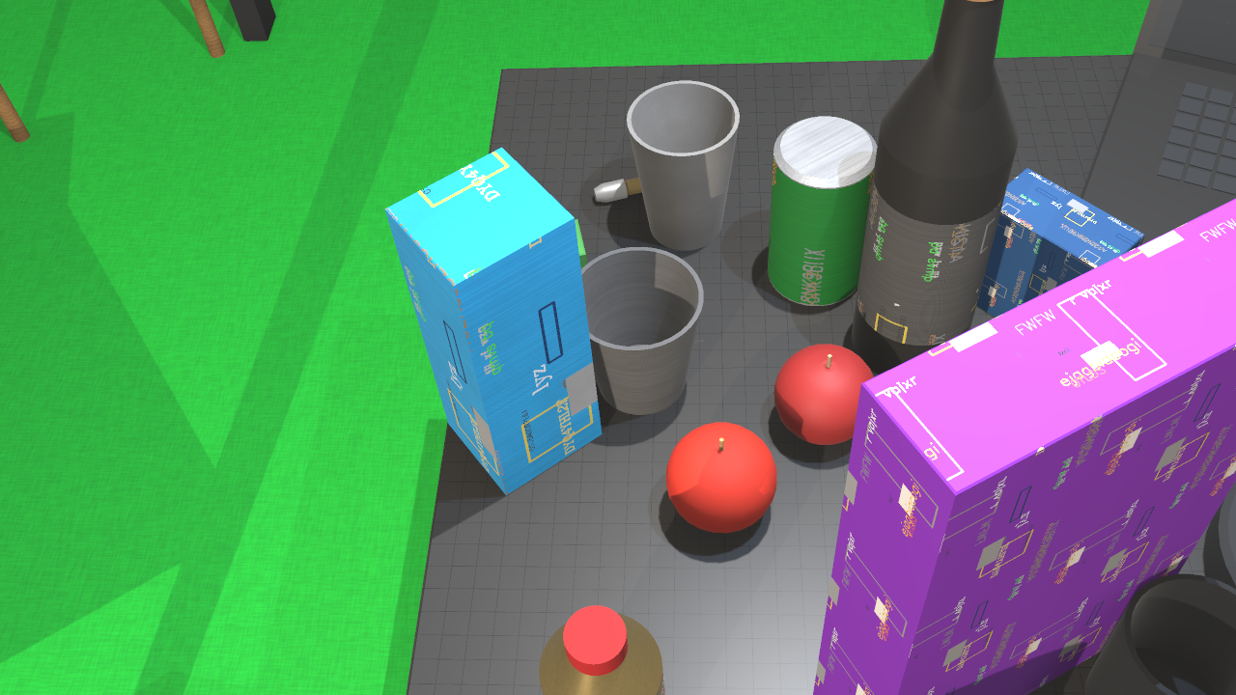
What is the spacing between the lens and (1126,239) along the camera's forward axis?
29.96 inches

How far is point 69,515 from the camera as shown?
1.72m

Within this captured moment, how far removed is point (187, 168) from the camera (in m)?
2.15

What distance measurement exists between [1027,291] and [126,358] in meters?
1.49

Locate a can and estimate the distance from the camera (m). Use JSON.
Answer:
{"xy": [819, 208], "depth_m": 0.785}

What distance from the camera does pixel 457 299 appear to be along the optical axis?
63.3cm

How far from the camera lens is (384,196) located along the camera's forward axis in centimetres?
207.6

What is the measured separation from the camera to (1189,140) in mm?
924

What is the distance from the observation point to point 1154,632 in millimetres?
677

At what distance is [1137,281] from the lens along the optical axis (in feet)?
1.57

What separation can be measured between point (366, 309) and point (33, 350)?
0.52 meters

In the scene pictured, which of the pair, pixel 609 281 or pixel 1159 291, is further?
pixel 609 281

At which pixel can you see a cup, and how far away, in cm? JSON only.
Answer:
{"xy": [639, 316], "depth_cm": 83.0}

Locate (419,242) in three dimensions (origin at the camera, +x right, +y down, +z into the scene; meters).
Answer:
(-0.103, -0.054, 0.644)

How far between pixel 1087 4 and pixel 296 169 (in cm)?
145.9

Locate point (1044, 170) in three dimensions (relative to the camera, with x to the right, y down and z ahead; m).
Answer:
(0.321, -0.133, 0.932)

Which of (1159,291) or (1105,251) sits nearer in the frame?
(1159,291)

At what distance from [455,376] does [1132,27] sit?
1.91m

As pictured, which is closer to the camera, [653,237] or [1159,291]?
[1159,291]
